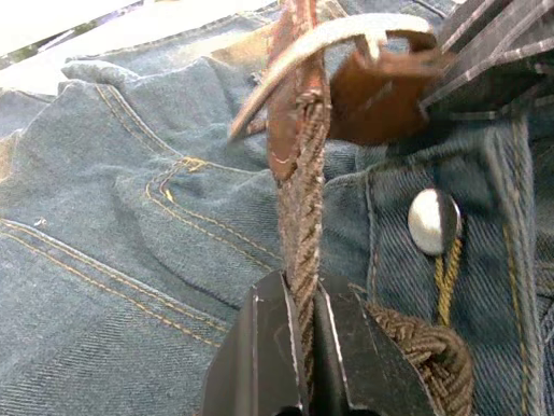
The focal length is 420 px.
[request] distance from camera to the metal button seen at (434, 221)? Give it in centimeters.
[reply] 11.4 cm.
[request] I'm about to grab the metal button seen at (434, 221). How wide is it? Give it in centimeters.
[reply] 1.6 cm.
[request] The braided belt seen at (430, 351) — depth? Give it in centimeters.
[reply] 9.8 cm.
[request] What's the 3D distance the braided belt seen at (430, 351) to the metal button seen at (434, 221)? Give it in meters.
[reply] 0.036 m.
